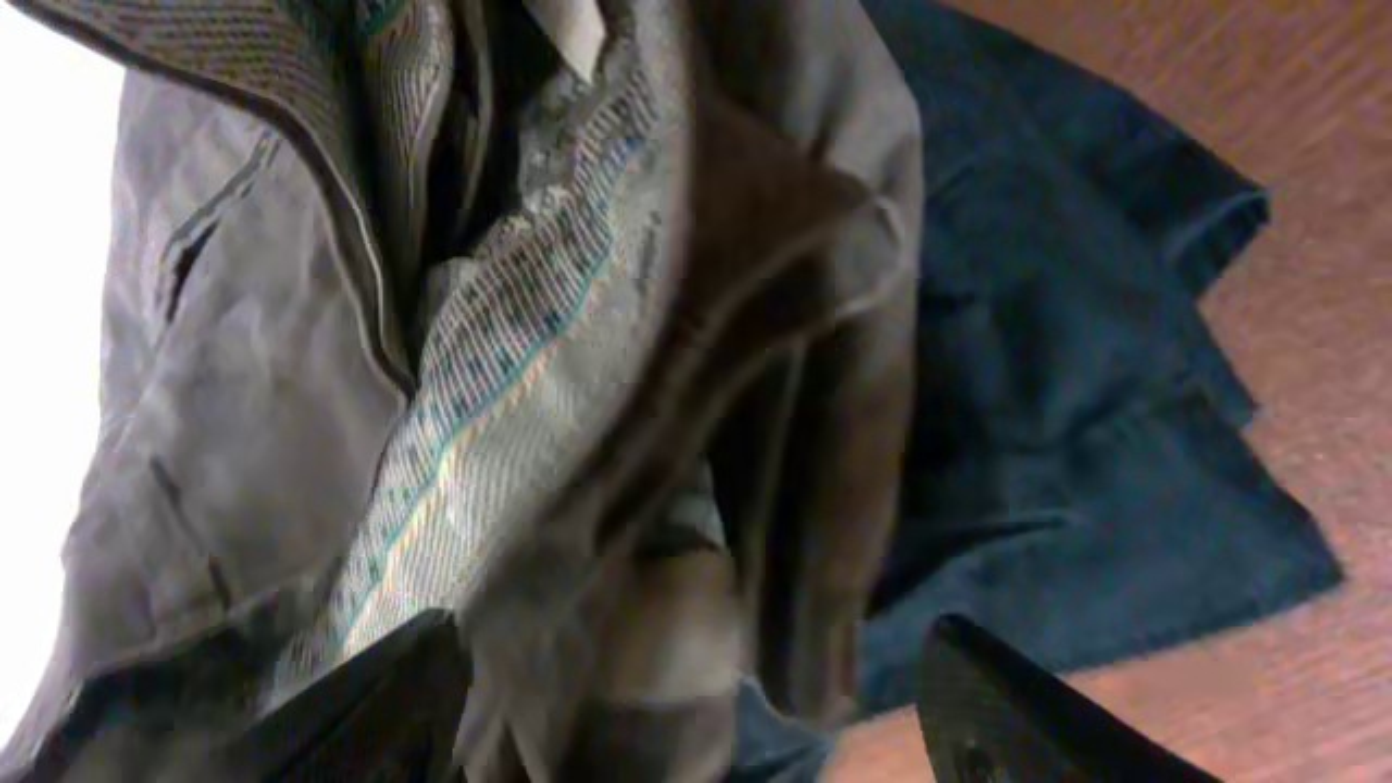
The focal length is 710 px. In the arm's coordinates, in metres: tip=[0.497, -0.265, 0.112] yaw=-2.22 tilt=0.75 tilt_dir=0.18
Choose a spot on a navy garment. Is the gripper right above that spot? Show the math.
Navy garment: at (1103, 531)
Where the gripper would land: (846, 578)
Error right in the picture ≈ 0.041 m
Error up in the picture ≈ 0.007 m
Picture right, in the arm's axes = (cos(yaw), sin(yaw)) = (cos(-2.22), sin(-2.22)) = (-0.605, -0.797)
Picture up, in the arm's axes = (-sin(yaw), cos(yaw)) = (0.797, -0.605)
Move = error right * picture right + error up * picture up = 0.041 * (-0.605, -0.797) + 0.007 * (0.797, -0.605) = (-0.019, -0.037) m
Goal = tip + move = (0.497, -0.265) + (-0.019, -0.037) = (0.478, -0.302) m
Distance to move = sqrt((-0.019)^2 + (-0.037)^2) = 0.042 m
Lined up (within 0.02 m)? 0.042 >= 0.02, so no
